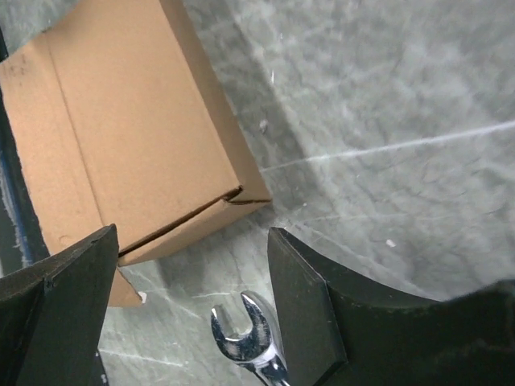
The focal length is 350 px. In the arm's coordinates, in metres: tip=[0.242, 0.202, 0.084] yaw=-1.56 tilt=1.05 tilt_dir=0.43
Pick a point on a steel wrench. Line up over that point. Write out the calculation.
Steel wrench: at (251, 349)
Where the gripper would land: (272, 227)
Error right in the image ≈ -0.011 m
Error up in the image ≈ -0.074 m
Image right, in the arm's axes = (cos(yaw), sin(yaw)) = (cos(-1.56), sin(-1.56)) = (0.011, -1.000)
Image up, in the arm's axes = (-sin(yaw), cos(yaw)) = (1.000, 0.011)
Move = error right · image right + error up · image up = -0.011 · (0.011, -1.000) + (-0.074) · (1.000, 0.011) = (-0.074, 0.010) m
New position = tip + move = (0.242, 0.202) + (-0.074, 0.010) = (0.168, 0.212) m
Length of the move = √((-0.074)² + 0.010²) = 0.075 m
Lined up already (within 0.02 m)? 0.075 ≥ 0.02, so no
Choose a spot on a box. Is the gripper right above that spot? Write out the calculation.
Box: at (137, 161)
Where the gripper would land: (272, 227)
Error right in the image ≈ -0.058 m
Error up in the image ≈ 0.039 m
Image right, in the arm's axes = (cos(yaw), sin(yaw)) = (cos(-1.56), sin(-1.56)) = (0.011, -1.000)
Image up, in the arm's axes = (-sin(yaw), cos(yaw)) = (1.000, 0.011)
Move = error right · image right + error up · image up = -0.058 · (0.011, -1.000) + 0.039 · (1.000, 0.011) = (0.038, 0.058) m
New position = tip + move = (0.242, 0.202) + (0.038, 0.058) = (0.280, 0.260) m
Length of the move = √(0.038² + 0.058²) = 0.069 m
Lined up (within 0.02 m)? 0.069 ≥ 0.02, so no
